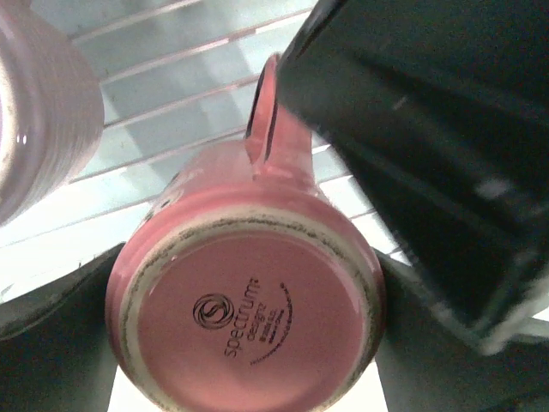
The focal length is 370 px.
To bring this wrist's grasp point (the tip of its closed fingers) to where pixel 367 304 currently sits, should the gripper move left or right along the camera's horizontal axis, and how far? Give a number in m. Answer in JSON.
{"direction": "right", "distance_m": 0.032}

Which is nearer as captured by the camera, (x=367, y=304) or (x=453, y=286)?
(x=453, y=286)

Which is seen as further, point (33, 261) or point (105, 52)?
point (33, 261)

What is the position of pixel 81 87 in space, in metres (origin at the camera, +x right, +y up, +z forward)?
(-0.088, 0.054, 0.161)

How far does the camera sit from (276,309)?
0.309ft

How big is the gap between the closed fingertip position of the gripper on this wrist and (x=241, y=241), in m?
0.06

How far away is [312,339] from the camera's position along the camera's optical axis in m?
0.10

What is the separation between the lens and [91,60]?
0.631ft

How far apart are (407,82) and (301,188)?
0.04 metres

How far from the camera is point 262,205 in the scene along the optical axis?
0.287ft

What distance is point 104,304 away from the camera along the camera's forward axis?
3.22 inches

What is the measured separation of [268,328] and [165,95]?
154 millimetres

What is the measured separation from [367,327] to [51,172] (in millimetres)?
130

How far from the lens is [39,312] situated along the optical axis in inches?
2.80

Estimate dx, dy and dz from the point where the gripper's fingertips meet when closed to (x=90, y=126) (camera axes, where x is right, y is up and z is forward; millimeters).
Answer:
(-78, 57, 23)

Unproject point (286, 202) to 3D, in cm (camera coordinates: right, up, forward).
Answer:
(0.3, 0.1, 8.9)

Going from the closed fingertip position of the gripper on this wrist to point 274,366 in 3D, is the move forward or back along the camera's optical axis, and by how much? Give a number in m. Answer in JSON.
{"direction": "back", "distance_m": 0.051}

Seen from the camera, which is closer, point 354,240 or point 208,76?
point 354,240

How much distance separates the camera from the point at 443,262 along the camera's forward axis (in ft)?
0.21

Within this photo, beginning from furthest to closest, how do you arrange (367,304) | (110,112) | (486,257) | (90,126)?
(110,112) > (90,126) > (367,304) > (486,257)

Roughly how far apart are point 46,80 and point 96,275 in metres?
0.07

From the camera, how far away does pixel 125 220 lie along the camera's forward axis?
0.718 feet

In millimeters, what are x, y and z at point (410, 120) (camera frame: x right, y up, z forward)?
(23, 15, 65)

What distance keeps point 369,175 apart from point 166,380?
73mm

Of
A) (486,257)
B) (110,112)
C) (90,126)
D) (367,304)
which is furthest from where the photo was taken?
(110,112)

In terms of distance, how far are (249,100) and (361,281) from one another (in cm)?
14.3

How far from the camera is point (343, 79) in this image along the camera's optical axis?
0.246 ft
